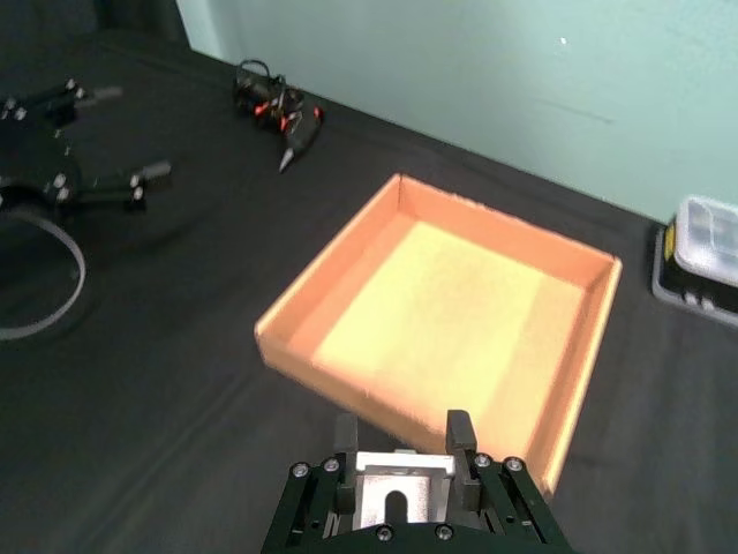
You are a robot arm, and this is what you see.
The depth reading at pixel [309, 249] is 403 mm.
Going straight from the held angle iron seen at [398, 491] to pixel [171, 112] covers 532 mm.
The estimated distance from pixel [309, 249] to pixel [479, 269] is 149 mm.
